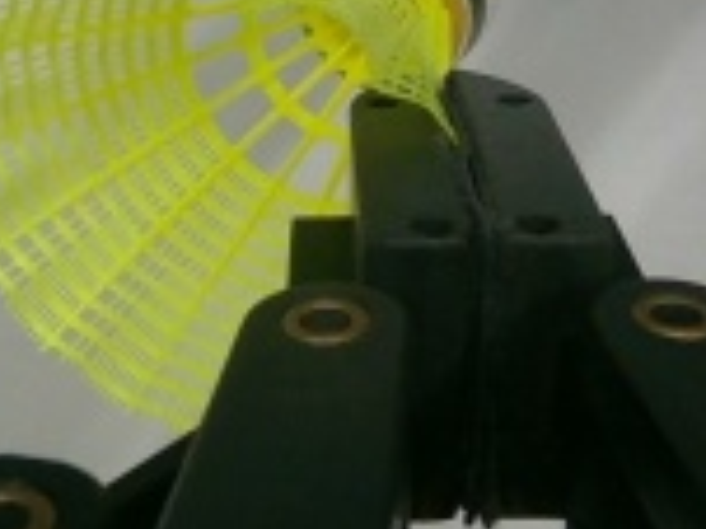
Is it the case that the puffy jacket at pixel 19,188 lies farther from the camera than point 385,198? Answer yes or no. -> puffy jacket not found
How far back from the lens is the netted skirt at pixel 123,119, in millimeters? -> 148
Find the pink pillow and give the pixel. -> can't see any pink pillow
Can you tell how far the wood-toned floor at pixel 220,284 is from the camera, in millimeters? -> can't see any wood-toned floor
